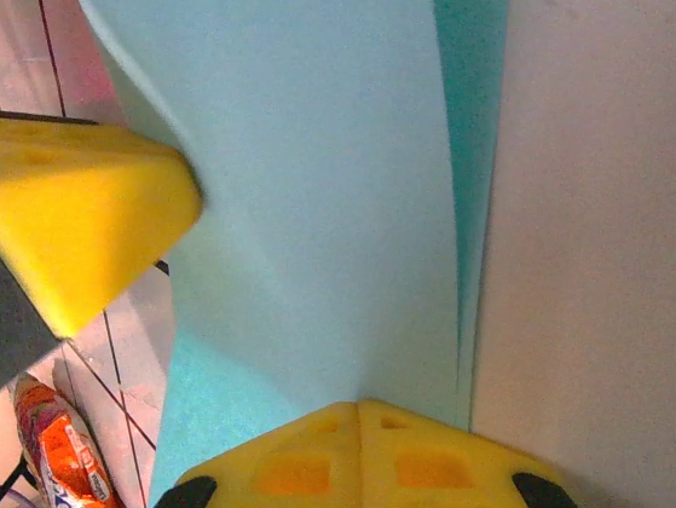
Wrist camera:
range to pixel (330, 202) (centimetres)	7.8
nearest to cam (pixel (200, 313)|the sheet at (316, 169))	sheet at (316, 169)
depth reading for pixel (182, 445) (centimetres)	15.3
